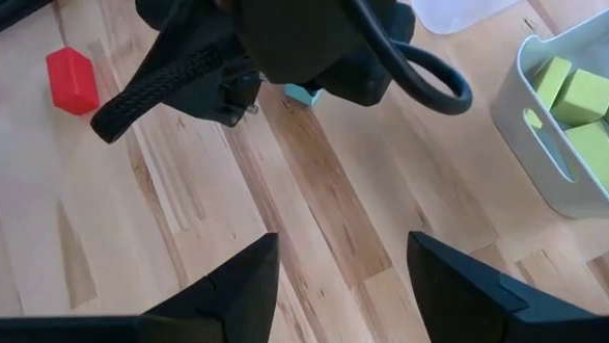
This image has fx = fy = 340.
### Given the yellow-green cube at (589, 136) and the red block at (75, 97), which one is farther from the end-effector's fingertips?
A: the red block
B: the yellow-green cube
A

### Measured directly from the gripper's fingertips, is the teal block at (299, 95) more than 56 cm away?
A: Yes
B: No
B

